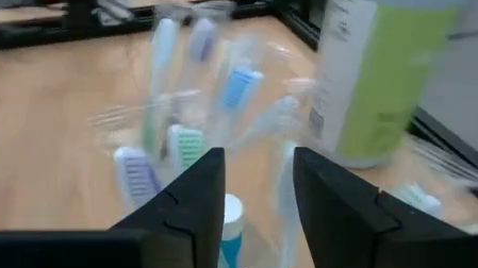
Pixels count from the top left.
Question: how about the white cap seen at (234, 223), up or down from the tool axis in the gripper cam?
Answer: Head down to aim at the white cap seen at (234, 223).

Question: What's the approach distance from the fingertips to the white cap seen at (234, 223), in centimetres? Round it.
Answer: 8 centimeters ahead.

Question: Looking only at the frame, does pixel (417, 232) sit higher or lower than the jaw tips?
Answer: Pixel (417, 232) is lower in the frame.

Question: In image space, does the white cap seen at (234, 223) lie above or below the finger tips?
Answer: In the photo, the white cap seen at (234, 223) is below the finger tips.

